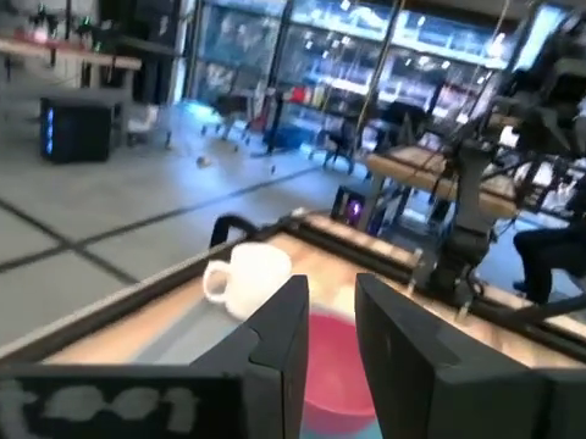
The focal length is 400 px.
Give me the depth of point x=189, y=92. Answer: 17.5ft
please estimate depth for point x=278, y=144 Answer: 16.5ft
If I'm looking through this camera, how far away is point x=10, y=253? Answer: 6.8ft
